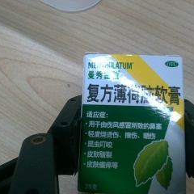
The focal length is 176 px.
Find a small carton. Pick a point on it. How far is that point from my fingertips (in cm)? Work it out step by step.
Where the fingertips would meet: at (125, 107), depth ≈ 11.2 cm
Small carton: at (133, 121), depth ≈ 7.8 cm
Ahead = object depth − fingertip depth = 7.8 − 11.2 = -3.4 cm
Right of the fingertips ≈ 0.1 cm
Down from the fingertips ≈ 0.4 cm
Total distance = √(ahead² + right² + down²) = √((-3.4)² + 0.1² + 0.4²) = 3.4 cm
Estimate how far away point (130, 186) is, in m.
0.075
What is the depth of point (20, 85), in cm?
12.6
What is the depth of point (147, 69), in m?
0.081
